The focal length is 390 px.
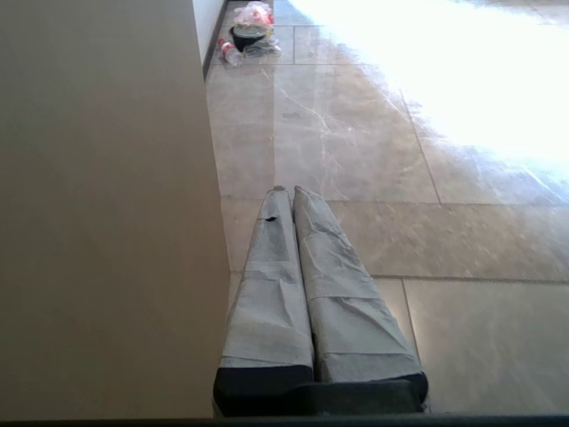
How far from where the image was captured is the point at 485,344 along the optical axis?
813 millimetres

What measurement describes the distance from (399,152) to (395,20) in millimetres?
1091

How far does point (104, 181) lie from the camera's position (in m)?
0.259

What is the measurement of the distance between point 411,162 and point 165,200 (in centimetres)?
97.2

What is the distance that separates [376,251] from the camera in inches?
38.27

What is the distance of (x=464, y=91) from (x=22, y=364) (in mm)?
1648

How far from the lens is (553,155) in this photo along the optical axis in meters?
1.248

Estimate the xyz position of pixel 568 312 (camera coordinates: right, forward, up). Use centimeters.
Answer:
(60.9, 87.0, -21.4)

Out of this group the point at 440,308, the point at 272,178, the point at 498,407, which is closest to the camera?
the point at 498,407

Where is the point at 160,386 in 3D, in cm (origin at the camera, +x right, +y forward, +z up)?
(-12.8, 38.7, -17.8)

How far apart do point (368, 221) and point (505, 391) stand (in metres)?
0.470

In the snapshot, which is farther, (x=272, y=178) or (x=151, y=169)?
(x=272, y=178)

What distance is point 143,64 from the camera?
335 mm

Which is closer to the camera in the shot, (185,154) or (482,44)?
(185,154)

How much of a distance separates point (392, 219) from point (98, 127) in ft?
2.951

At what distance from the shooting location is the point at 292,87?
1.520 meters

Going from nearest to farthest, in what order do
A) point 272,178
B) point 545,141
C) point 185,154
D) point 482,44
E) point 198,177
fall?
point 185,154 < point 198,177 < point 272,178 < point 545,141 < point 482,44

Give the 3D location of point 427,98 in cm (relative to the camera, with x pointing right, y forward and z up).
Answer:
(52.2, 147.1, 42.2)

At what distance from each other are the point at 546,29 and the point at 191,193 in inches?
82.89

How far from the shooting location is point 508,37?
185.3 centimetres

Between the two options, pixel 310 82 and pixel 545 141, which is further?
pixel 310 82

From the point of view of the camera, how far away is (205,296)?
62.3 centimetres

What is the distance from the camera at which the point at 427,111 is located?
1.414 metres
